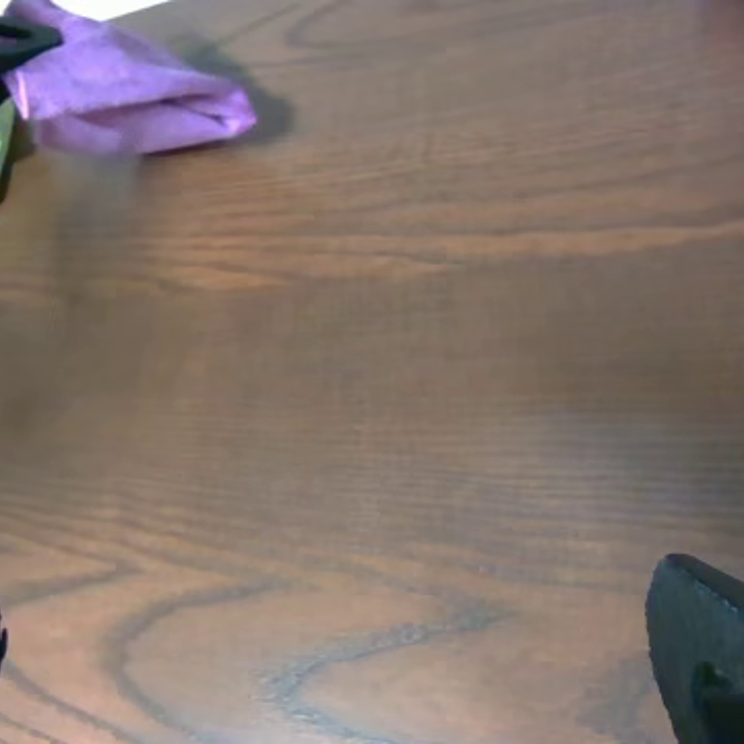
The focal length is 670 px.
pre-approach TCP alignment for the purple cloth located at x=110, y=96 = 5.1 inches left; 2.1 inches up.
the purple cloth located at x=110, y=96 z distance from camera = 16.8 inches.
